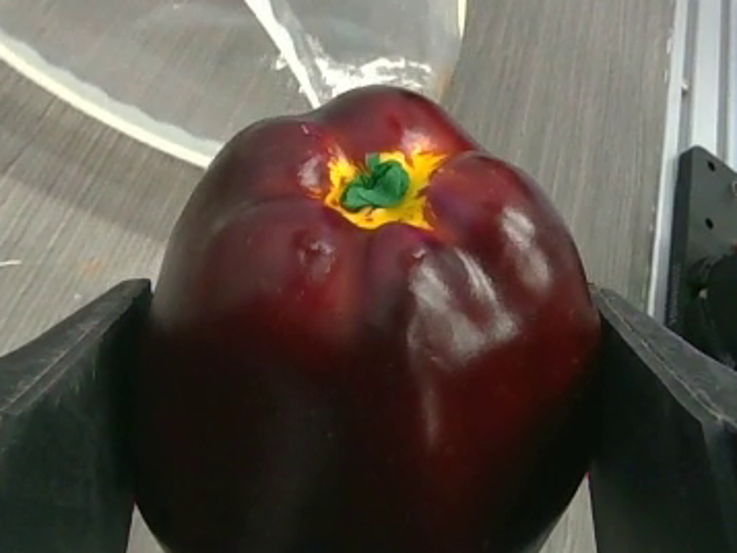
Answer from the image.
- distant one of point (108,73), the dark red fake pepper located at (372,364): point (108,73)
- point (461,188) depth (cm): 10.8
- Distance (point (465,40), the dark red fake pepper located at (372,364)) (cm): 30.7
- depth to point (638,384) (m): 0.107
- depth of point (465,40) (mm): 375
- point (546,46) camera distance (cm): 40.7
